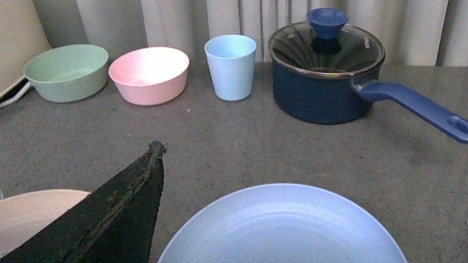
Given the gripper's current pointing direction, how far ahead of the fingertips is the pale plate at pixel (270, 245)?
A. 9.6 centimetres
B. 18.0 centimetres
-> B.
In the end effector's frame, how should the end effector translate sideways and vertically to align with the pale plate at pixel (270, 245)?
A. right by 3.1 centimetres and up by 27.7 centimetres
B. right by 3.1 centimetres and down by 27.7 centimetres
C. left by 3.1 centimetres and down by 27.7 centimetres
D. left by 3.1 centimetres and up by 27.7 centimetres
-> C.
